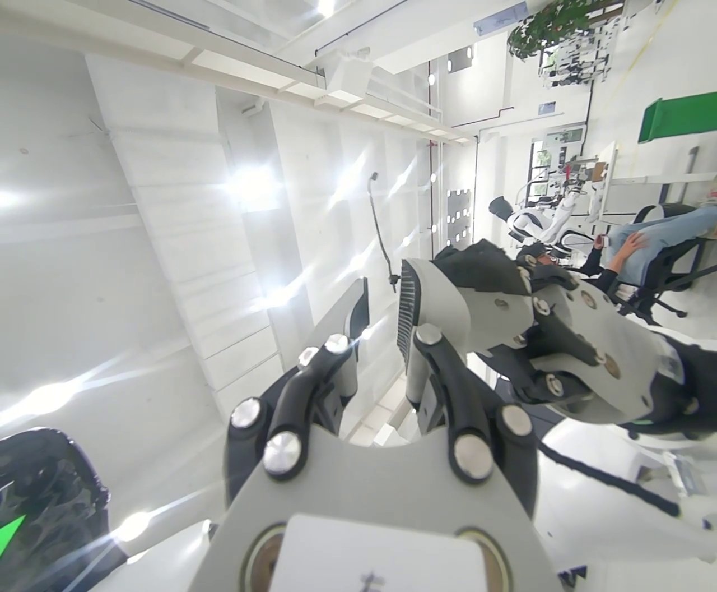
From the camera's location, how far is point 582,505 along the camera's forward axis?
28.5cm

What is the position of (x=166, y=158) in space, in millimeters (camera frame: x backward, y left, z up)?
(-2353, 2013, 1114)

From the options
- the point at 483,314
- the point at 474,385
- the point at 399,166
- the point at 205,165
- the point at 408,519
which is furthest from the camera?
the point at 399,166

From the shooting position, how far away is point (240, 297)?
10.486ft

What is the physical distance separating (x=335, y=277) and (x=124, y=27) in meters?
3.66

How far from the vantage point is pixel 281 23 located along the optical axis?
3.23 meters

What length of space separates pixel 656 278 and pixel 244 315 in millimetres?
3818

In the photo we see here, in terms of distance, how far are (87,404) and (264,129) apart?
3.55m

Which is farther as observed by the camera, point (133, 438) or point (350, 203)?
point (350, 203)

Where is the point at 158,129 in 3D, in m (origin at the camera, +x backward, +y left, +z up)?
(-2.283, 2.025, 1.342)

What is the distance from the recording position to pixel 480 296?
136 millimetres

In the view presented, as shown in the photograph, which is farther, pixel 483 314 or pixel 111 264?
pixel 111 264

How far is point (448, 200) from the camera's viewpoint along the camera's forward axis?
7026mm

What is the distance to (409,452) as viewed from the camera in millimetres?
62

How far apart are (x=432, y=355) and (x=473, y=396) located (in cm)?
1.8

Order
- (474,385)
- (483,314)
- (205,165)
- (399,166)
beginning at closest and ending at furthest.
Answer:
1. (474,385)
2. (483,314)
3. (205,165)
4. (399,166)

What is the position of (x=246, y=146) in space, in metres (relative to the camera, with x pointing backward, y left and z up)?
(-3.319, 1.786, 1.740)

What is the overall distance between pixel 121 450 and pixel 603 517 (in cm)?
419.8

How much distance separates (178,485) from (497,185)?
8072 millimetres

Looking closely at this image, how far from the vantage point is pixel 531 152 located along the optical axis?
5.81m

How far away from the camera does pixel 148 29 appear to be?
164.2 centimetres

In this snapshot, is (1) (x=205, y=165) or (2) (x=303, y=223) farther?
(2) (x=303, y=223)

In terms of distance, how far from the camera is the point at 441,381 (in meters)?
0.08
